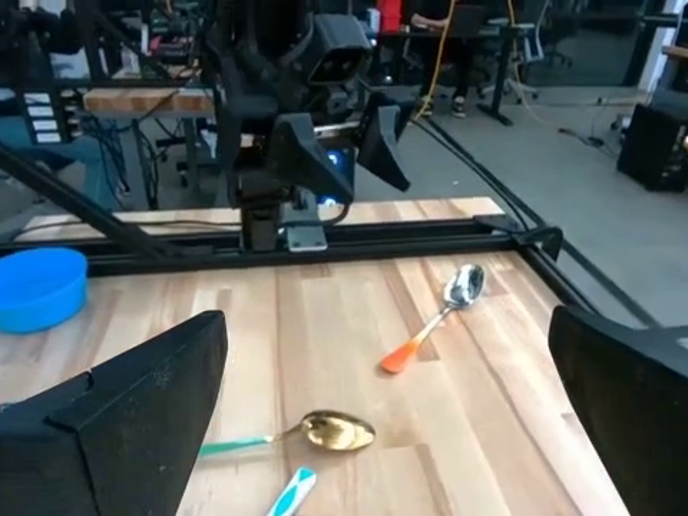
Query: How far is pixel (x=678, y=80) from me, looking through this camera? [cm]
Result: about 332.4 centimetres
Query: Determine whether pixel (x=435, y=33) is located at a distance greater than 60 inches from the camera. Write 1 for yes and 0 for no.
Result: 1
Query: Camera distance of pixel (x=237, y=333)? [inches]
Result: about 20.3 inches
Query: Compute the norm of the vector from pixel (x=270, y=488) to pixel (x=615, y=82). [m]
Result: about 6.189 metres
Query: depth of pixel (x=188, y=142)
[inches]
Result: about 105.5 inches
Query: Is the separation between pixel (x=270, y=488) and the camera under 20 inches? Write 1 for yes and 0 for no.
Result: 1
